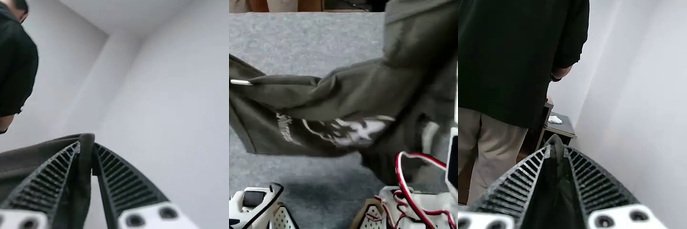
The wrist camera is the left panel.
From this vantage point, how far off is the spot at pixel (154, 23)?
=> 166.2 centimeters
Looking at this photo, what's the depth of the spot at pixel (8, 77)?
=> 76.4 centimeters
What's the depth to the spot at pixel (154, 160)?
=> 84.8 centimeters
